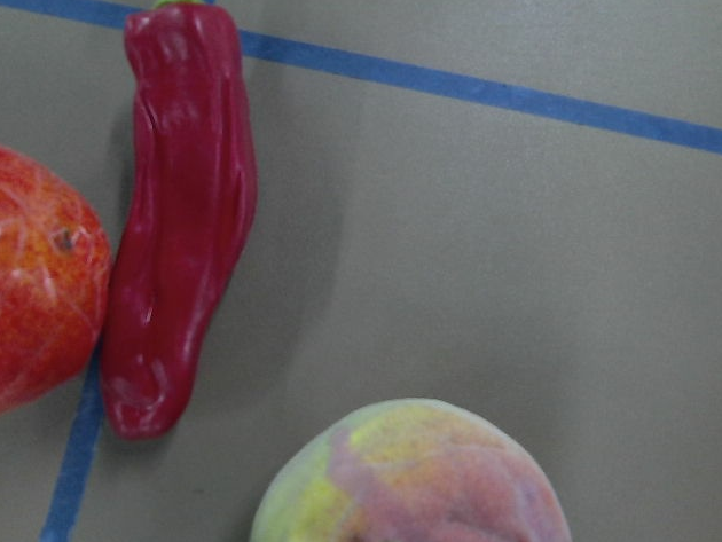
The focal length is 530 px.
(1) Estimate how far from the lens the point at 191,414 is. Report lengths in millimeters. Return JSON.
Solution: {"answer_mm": 182}
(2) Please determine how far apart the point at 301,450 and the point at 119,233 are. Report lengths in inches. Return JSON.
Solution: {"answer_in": 3.9}
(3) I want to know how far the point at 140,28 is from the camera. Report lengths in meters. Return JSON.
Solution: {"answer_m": 0.164}
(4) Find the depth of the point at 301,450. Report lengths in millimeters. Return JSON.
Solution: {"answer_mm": 168}
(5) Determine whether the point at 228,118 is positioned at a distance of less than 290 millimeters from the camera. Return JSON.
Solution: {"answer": true}
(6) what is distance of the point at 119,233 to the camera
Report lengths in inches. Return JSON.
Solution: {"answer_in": 7.4}
